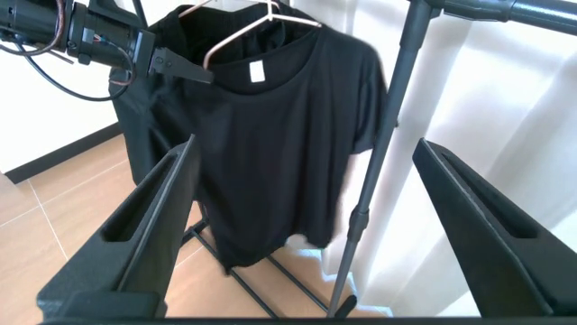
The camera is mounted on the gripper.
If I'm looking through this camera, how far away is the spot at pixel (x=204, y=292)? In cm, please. 119.7
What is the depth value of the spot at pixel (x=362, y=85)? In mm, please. 522
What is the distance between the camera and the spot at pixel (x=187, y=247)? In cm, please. 131.4
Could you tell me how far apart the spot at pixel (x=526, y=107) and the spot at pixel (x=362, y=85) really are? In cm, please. 26.1
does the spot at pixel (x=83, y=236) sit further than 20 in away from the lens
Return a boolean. True
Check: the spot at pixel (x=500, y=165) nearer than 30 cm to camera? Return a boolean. False
